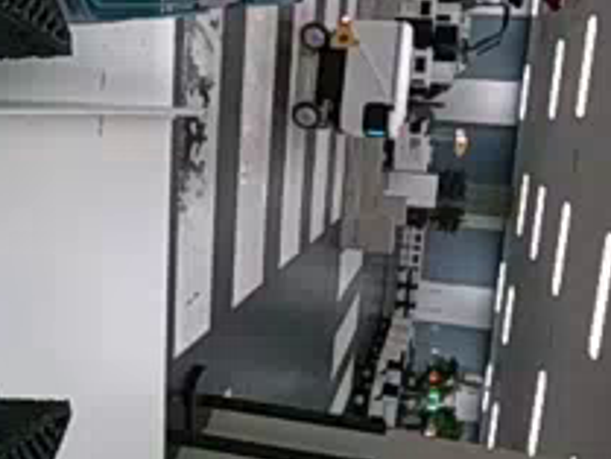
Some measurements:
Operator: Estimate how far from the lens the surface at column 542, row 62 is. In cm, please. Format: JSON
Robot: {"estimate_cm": 1096.4}
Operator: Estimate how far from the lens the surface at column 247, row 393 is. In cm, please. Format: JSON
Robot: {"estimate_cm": 384.8}
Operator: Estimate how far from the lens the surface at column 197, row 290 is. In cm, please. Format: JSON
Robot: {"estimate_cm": 286.1}
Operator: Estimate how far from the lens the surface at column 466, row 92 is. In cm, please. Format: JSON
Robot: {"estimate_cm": 1206.8}
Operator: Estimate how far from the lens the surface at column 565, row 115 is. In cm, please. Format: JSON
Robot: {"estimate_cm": 899.6}
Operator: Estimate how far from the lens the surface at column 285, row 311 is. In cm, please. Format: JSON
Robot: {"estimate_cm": 459.5}
